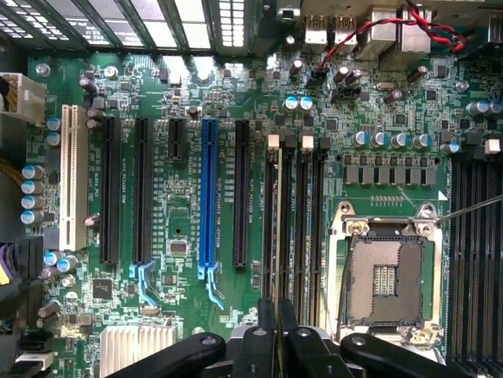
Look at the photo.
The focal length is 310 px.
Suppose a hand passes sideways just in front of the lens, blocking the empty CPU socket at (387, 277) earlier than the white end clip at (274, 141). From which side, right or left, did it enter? right
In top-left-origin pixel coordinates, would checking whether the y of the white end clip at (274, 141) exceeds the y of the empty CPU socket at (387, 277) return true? no
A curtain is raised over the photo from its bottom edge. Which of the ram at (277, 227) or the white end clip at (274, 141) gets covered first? the ram
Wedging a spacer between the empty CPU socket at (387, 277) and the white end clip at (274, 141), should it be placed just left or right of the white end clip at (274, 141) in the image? right
